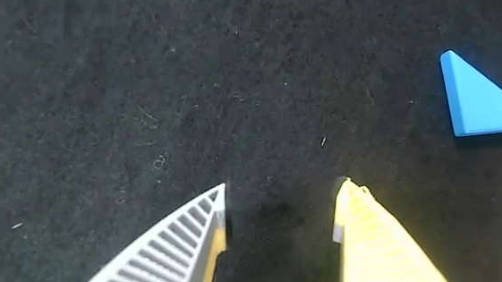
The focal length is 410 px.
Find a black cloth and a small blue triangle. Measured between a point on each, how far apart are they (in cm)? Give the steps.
Black cloth: at (111, 59), depth ≈ 15.8 cm
Small blue triangle: at (481, 104), depth ≈ 15.9 cm
Difference across the image ≈ 14.5 cm
Depth difference = 15.9 − 15.8 = 0.1 cm
Straight-line distance = √(difference across the image² + depth difference²) = √(14.5² + 0.1²) = 14.5 cm
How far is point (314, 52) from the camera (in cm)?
16.5
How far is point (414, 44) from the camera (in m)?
0.169
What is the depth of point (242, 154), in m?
0.157
